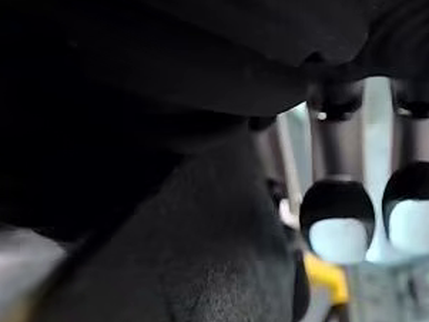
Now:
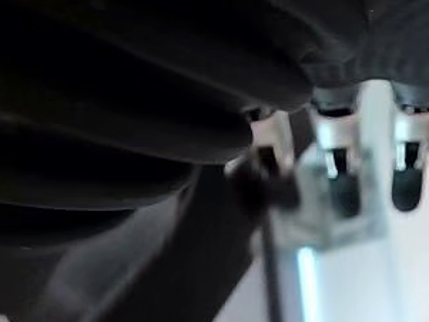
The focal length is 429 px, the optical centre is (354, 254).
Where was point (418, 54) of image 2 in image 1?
on the gripper
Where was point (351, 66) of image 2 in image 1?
on the gripper
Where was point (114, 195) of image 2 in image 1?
on the gripper
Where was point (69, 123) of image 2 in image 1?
on the gripper
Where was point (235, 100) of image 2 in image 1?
on the gripper
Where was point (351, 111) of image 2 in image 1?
on the gripper
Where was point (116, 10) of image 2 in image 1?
on the gripper
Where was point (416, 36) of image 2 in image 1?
on the gripper
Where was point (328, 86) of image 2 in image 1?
on the gripper
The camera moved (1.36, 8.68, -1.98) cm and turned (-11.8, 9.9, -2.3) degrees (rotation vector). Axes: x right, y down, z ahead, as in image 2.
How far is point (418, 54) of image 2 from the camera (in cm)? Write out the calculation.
Match in image 1: it moves with the camera, so can't triangulate
Depth by eye ~ 7.5 cm
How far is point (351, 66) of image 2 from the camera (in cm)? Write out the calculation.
Match in image 1: it moves with the camera, so can't triangulate
Depth by eye ~ 8.0 cm
